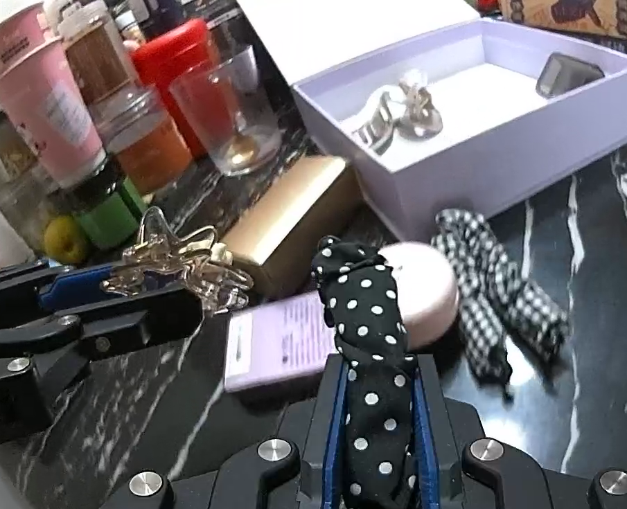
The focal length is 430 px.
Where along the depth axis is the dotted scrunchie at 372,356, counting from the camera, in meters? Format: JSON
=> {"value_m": 0.111}
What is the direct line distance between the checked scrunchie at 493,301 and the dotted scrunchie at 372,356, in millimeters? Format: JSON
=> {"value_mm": 98}
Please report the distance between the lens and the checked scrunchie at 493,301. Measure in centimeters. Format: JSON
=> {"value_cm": 18.2}
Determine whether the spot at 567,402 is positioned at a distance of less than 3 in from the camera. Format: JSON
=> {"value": false}
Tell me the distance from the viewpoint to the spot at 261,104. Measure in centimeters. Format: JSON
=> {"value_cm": 38.0}
